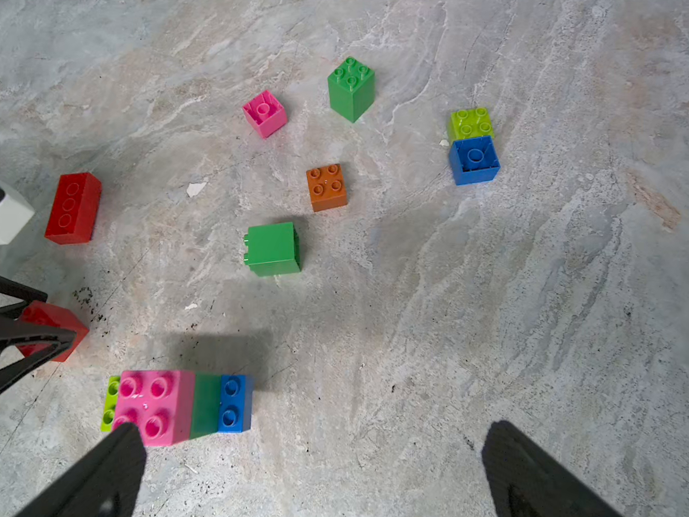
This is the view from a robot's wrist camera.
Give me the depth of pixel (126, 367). 276 mm.
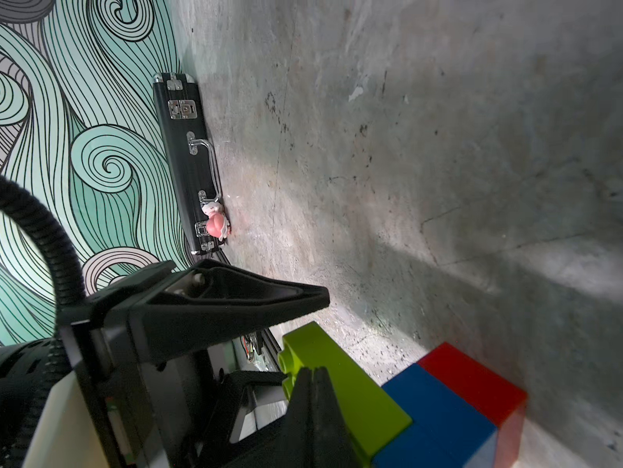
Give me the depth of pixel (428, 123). 102 mm.
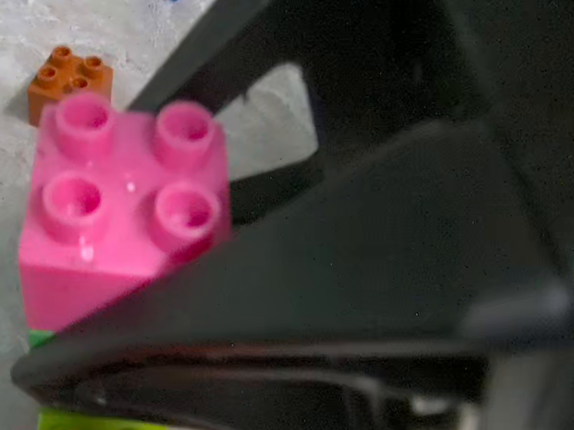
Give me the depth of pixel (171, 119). 87 mm.
